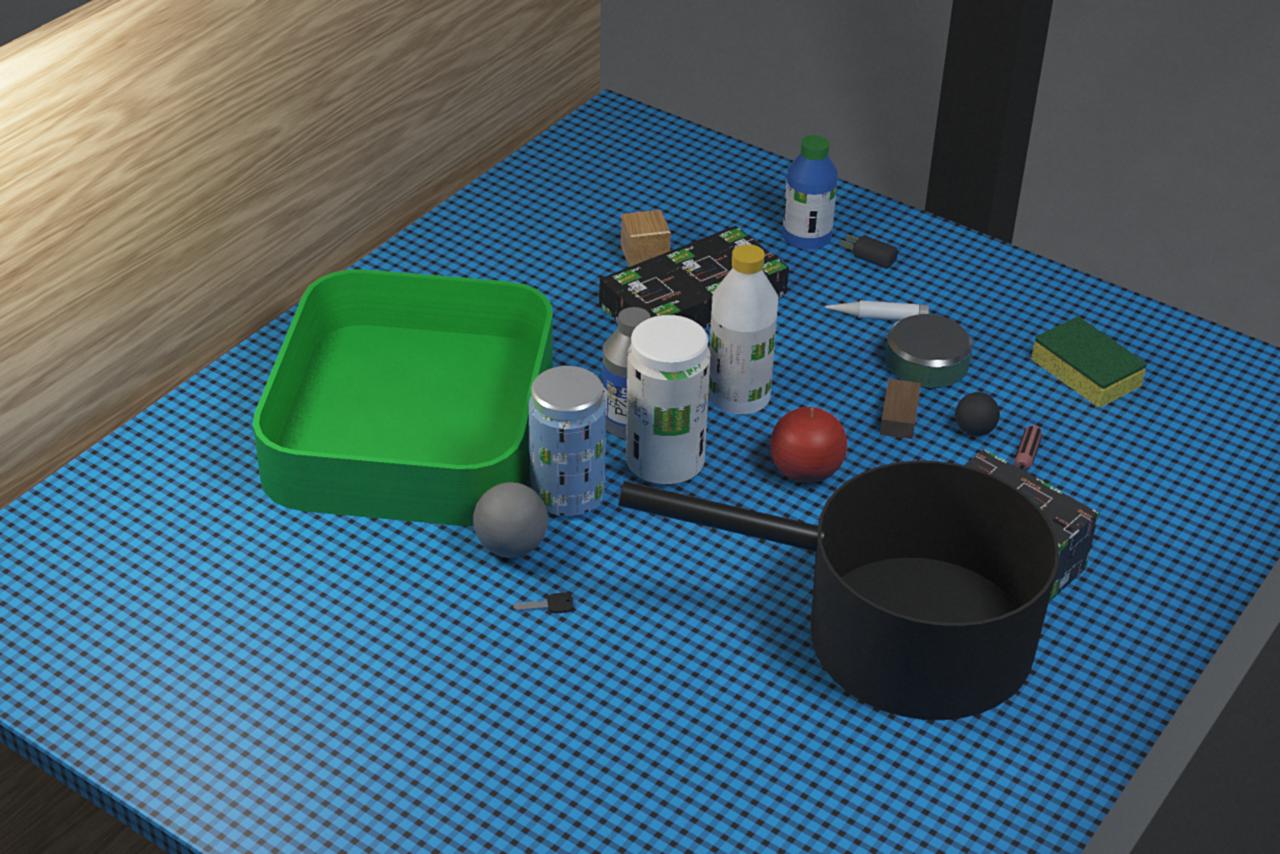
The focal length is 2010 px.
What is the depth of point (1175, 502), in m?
1.879
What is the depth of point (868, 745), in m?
1.642
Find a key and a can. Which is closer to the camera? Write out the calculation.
Key: pixel (551, 603), depth ~ 175.6 cm
Can: pixel (928, 350), depth ~ 199.2 cm
Compare the depths: 175.6 < 199.2
Closer: key
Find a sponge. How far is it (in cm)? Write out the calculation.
Location: (1088, 361)
Edges: (1046, 332), (1130, 390)
Size in the image = sqrt((1130 - 1046)**2 + (390 - 332)**2) = 102 px
Physical size ~ 10.3 cm
Distance from the camera = focal length * physical size / size in the image = 2010 * 10.3 / 102 = 203.0 cm
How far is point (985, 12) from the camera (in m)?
3.224
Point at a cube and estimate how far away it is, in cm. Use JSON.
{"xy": [644, 236], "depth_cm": 212.3}
